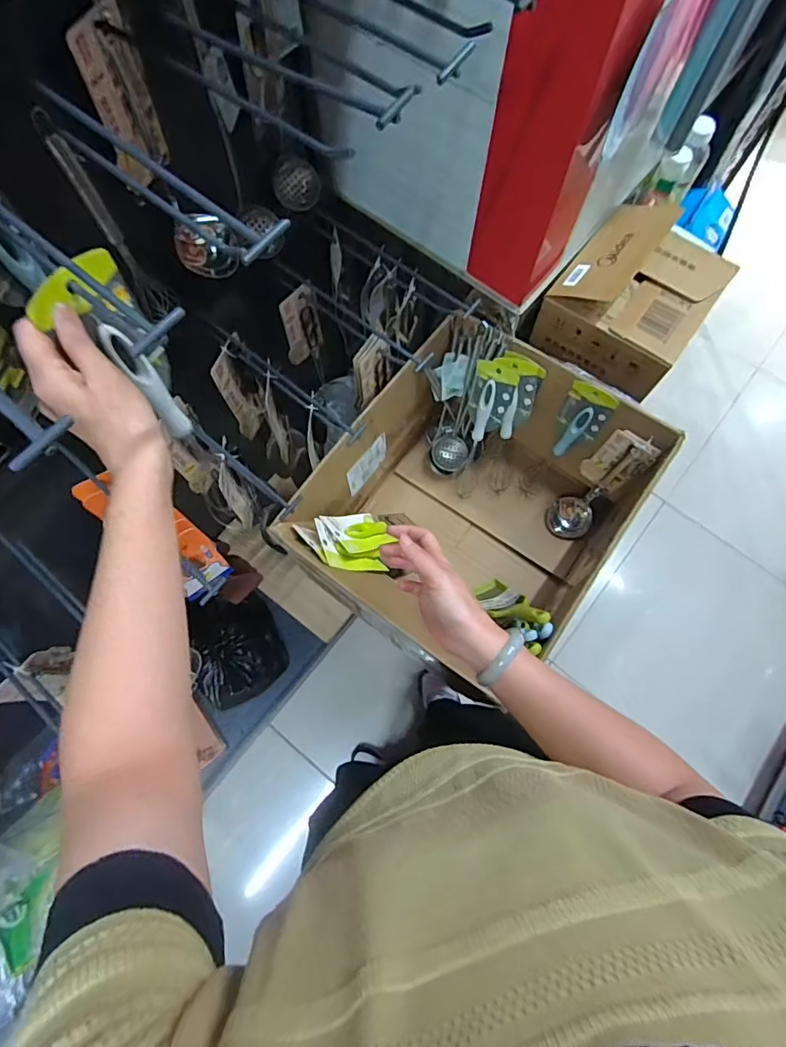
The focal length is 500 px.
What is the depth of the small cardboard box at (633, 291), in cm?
79.8
